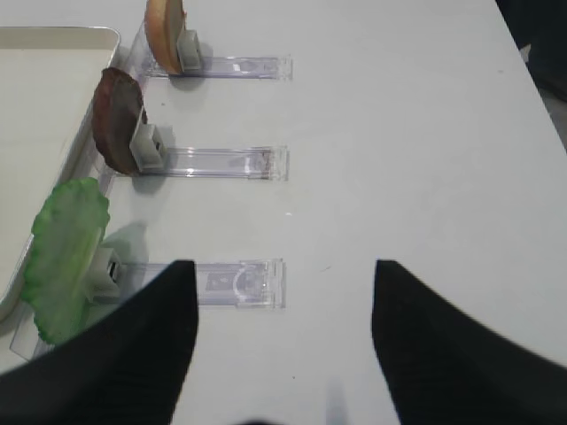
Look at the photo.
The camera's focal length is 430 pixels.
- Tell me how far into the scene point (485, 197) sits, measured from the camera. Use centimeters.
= 39.4
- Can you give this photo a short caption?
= Toy burger pieces on clear rails
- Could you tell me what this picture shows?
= Three toy-like burger pieces, a bun, a brown patty and a green lettuce leaf, stand at the ends of clear strips on a white table beside a cream tray, with dark gripper fingers at the bottom.
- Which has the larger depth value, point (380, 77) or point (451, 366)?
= point (380, 77)
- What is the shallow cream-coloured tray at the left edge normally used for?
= Holding or carrying items
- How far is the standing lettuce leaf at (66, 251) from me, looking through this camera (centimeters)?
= 28.1
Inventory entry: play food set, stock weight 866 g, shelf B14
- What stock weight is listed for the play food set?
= 866 g
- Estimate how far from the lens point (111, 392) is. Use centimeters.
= 6.6
